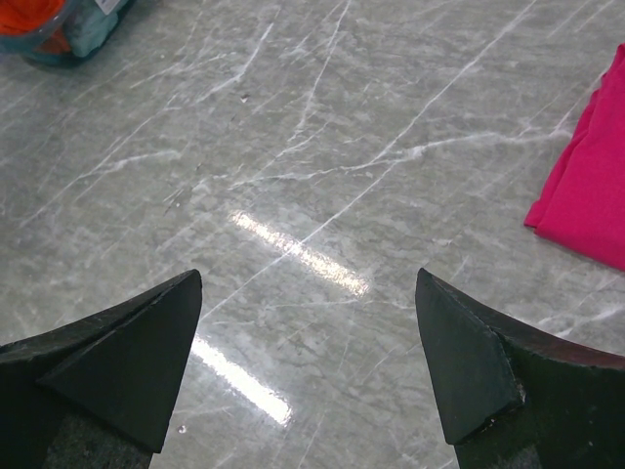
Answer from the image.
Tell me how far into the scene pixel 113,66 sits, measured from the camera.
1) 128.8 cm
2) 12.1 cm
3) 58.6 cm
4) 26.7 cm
3) 58.6 cm
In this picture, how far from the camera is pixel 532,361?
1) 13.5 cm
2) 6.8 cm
2) 6.8 cm
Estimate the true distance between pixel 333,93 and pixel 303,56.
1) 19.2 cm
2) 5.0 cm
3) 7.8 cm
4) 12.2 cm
3) 7.8 cm
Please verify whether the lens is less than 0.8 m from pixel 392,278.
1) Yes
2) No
1) Yes
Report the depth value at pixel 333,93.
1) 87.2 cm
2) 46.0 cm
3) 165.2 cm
2) 46.0 cm
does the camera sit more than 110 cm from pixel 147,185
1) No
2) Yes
1) No
